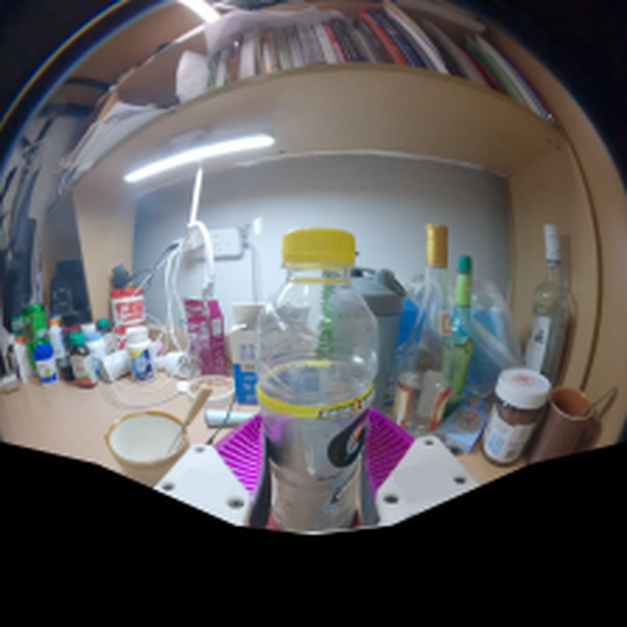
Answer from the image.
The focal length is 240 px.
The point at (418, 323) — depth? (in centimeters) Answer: approximately 29.1 cm
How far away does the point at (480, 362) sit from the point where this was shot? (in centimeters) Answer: approximately 32.3 cm
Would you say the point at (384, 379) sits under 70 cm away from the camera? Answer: yes
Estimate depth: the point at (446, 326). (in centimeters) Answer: approximately 27.0 cm
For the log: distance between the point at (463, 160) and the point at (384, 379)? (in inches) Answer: approximately 18.0 in
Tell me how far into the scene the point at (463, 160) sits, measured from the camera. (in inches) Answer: approximately 14.0 in
